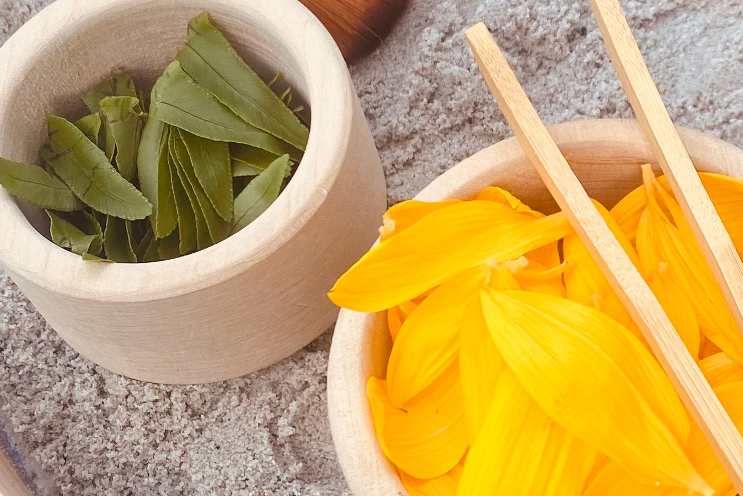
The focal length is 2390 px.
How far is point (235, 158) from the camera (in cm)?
42.2
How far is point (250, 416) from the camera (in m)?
0.430
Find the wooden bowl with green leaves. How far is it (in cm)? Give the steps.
Pixel: (222, 268)
Edges: (27, 24), (314, 337)
Span in the image = sqrt((314 - 27)^2 + (337 - 24)^2) = 425 px
Physical span: about 7.3 cm
Depth = focal length * physical span / span in the image = 2390 * 7.3 / 425 = 41.1 cm
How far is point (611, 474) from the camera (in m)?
0.377
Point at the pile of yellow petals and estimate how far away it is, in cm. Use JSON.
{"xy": [566, 375], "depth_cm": 37.3}
